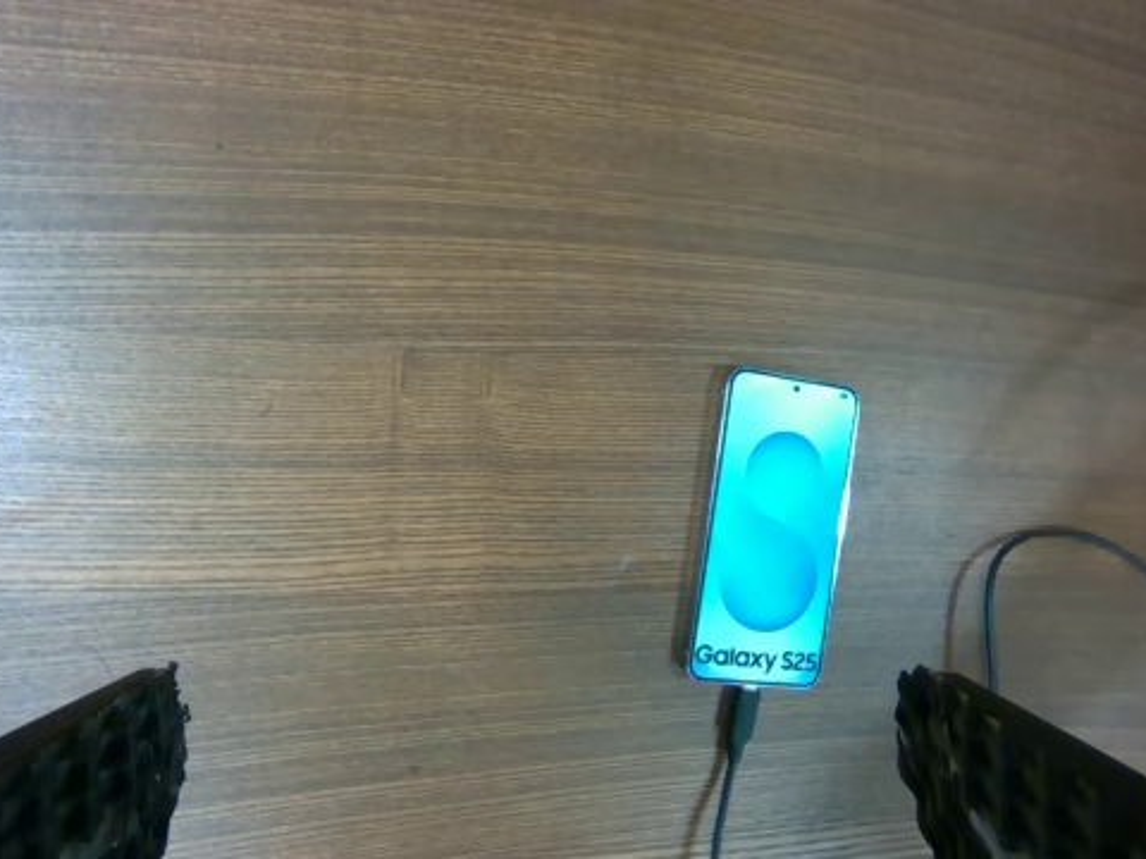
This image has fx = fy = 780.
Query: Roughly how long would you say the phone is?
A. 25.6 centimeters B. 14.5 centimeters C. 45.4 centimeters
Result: B
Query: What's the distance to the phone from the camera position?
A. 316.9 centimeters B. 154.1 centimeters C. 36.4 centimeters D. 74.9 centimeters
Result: C
